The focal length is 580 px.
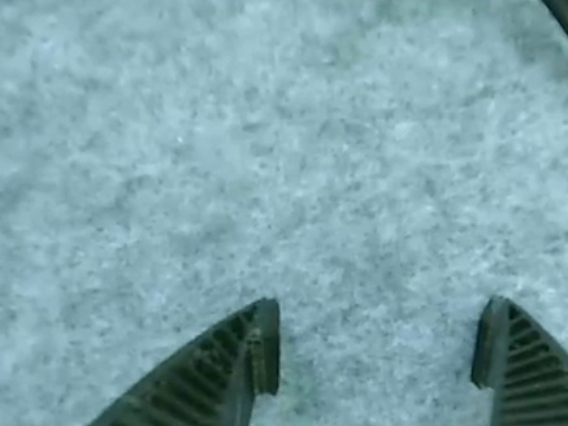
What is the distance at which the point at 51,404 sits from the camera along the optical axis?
0.136 meters

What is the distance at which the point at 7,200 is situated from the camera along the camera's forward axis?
0.447 feet

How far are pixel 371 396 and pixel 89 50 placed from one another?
0.326 ft

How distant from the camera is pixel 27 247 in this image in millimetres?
136

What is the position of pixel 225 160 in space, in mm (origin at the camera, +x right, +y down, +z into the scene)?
(-13, -12, 132)

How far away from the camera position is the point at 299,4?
0.130 meters

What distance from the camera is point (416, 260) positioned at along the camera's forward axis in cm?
12.8

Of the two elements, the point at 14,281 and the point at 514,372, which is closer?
the point at 514,372

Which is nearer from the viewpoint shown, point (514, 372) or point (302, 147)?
point (514, 372)

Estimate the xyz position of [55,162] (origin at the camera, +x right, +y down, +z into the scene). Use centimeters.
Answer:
(-5.1, -1.1, 13.5)

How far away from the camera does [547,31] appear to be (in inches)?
4.88

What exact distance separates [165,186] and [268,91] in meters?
0.031

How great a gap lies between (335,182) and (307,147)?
1.0 cm

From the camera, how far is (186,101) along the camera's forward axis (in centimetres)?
13.3

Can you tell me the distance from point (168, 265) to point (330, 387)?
4.5cm

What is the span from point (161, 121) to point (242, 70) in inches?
0.84

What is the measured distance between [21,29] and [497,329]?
0.121 meters

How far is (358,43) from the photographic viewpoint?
0.128 m

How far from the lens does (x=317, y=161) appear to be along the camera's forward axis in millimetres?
130

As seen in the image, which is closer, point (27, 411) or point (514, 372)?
point (514, 372)

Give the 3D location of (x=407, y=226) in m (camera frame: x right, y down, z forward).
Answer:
(0.027, 0.003, 0.128)
